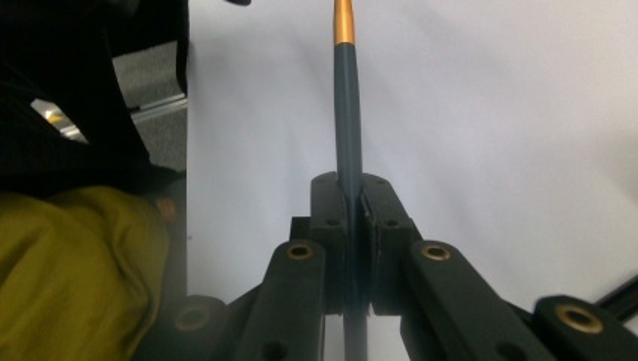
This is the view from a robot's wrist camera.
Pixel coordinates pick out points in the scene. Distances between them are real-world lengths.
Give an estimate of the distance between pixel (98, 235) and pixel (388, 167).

26.2 centimeters.

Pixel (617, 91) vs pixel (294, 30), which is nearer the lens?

Pixel (617, 91).

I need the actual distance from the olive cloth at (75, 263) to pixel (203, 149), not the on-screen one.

14.0 centimeters.

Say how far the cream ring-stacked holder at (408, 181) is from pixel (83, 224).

Can't see any cream ring-stacked holder.

